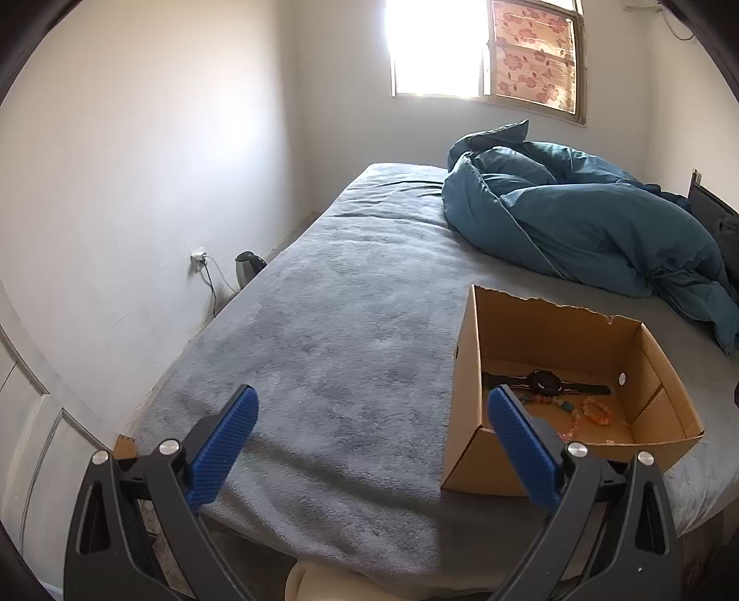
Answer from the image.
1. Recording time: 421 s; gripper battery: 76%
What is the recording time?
The recording time is 421 s.
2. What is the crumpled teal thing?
A duvet or blanket.
3. From this vantage point, how far off is the watch at pixel (547, 382)? A rough figure will do. Write numbers in words.
thirty-three centimetres
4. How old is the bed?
Can't tell from the photo.
5. Compute the depth difference, the wall socket at pixel (199, 254) minus the bed at pixel (347, 324). A rough figure will do. Write numbers in words.
seventy centimetres
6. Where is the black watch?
The black watch is inside the cardboard box.
